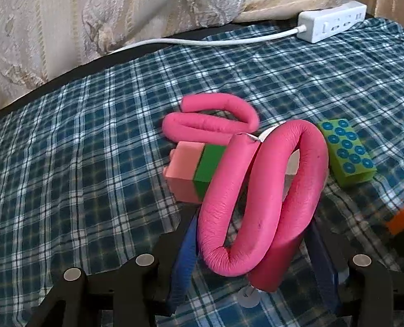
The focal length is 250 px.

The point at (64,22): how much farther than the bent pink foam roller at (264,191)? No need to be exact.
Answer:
20 cm
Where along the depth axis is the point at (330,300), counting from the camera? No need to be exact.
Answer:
7 cm
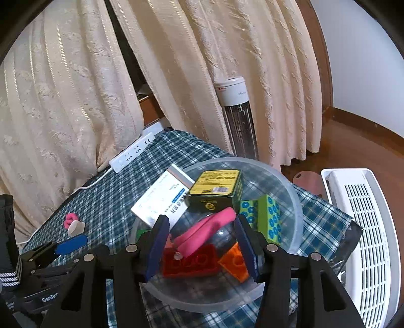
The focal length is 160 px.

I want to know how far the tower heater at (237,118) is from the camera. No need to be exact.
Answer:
58 cm
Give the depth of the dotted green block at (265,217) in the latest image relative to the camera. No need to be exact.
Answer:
16 cm
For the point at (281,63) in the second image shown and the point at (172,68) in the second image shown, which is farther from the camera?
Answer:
The point at (281,63) in the second image shown
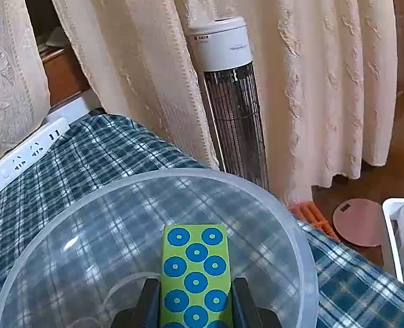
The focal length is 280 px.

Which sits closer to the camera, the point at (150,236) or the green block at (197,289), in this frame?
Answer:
The green block at (197,289)
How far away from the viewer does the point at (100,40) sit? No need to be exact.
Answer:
53 cm
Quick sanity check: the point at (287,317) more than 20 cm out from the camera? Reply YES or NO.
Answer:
NO
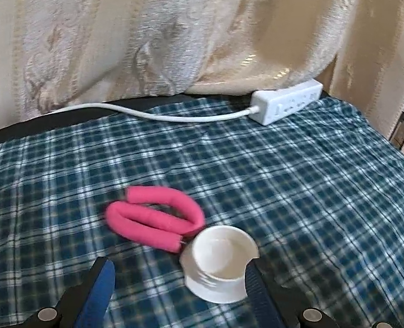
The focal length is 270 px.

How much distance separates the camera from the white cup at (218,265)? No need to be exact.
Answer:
18 cm
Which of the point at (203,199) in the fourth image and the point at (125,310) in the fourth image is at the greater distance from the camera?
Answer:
The point at (203,199) in the fourth image
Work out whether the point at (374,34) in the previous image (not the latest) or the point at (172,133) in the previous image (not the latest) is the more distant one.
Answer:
The point at (374,34) in the previous image (not the latest)
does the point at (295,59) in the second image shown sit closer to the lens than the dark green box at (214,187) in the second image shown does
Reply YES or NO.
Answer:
NO
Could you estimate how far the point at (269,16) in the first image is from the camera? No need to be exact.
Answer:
34 cm
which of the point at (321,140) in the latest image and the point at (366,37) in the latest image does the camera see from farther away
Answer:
The point at (366,37) in the latest image
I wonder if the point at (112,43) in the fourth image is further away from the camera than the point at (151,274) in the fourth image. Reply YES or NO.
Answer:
YES
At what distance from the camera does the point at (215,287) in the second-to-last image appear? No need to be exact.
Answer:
11 cm
